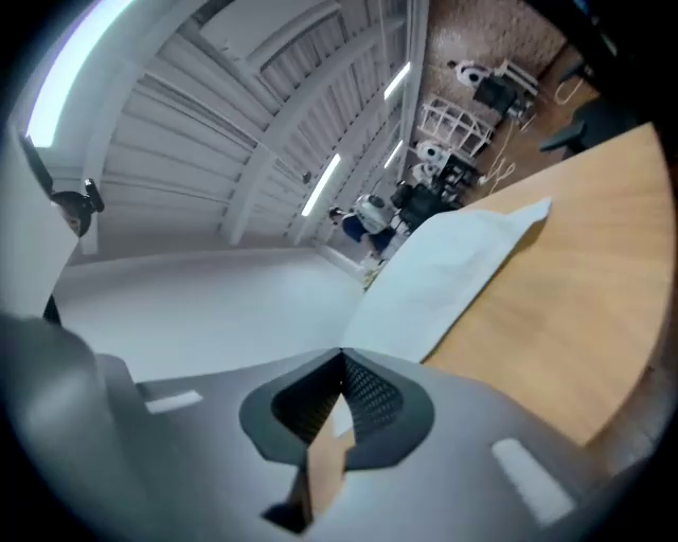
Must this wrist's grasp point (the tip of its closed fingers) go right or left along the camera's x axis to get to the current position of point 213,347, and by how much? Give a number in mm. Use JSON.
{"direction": "left", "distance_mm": 906}

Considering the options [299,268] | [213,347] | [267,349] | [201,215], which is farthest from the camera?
[299,268]

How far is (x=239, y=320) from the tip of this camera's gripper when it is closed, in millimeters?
1513

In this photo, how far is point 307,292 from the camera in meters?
2.376

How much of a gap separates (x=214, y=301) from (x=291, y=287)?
1.107 metres

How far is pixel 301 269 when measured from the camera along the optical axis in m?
2.991

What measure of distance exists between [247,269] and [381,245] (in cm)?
174.4

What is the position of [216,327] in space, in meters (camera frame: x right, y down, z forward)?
(-0.992, 0.453, 1.057)

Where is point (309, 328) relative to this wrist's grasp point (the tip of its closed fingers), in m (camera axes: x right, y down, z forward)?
(-0.333, 0.589, 1.602)

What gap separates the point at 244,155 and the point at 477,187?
12.867 feet

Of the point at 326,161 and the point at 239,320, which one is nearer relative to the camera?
the point at 239,320

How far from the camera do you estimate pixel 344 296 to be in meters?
2.991

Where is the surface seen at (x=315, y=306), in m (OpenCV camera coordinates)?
(-0.348, 0.487, 2.160)

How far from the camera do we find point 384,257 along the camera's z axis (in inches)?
69.47

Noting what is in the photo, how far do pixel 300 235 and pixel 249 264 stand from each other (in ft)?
5.402

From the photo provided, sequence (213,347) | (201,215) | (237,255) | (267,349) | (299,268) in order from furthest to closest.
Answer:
(299,268) > (237,255) > (201,215) > (267,349) > (213,347)

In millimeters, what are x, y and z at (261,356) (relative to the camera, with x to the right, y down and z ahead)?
(-622, 669, 1096)

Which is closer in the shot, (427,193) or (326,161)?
(427,193)

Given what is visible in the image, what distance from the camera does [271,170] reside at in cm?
211.3

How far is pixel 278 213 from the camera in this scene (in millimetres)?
2876

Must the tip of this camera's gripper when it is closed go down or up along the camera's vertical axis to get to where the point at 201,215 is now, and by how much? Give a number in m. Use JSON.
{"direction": "up", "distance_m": 0.749}

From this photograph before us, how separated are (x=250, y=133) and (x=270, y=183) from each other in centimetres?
87.2

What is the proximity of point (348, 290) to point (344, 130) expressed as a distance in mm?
3530

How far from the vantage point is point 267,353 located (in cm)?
115.7

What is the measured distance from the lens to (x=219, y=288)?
1.411 metres

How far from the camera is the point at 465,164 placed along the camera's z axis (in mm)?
2569

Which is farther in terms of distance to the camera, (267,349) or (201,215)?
(201,215)
